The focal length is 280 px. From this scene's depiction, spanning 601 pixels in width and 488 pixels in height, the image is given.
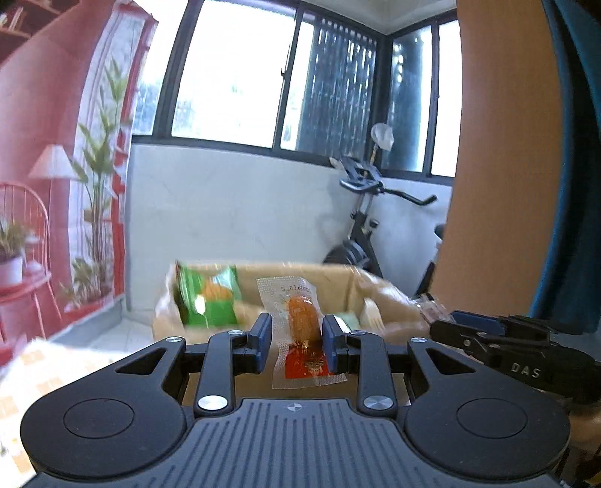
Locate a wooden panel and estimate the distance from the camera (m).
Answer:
[500,187], 0.481 m

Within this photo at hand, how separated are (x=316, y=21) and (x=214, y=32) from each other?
72.8cm

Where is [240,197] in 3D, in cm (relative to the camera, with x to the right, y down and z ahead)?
(-31.3, -29.9, 151.3)

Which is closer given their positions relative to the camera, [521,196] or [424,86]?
[521,196]

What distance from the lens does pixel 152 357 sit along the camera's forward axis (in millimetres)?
80

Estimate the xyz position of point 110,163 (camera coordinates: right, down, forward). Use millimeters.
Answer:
(-778, -367, 933)

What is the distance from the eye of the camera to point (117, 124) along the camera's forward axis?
90.1 centimetres

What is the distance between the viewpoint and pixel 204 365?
76mm

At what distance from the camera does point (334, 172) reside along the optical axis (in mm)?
1692

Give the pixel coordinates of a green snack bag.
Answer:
(208, 296)

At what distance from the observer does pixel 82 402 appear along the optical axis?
47mm

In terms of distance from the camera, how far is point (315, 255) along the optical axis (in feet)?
5.861

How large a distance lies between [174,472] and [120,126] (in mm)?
1289

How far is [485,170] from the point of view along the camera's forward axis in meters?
0.505

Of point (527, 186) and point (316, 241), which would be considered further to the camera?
point (316, 241)

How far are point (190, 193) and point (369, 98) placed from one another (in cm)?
141.1

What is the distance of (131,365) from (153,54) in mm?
1809

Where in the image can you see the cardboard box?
(263, 272)

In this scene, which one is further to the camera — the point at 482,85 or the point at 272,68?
the point at 272,68

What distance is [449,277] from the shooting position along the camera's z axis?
0.588 metres
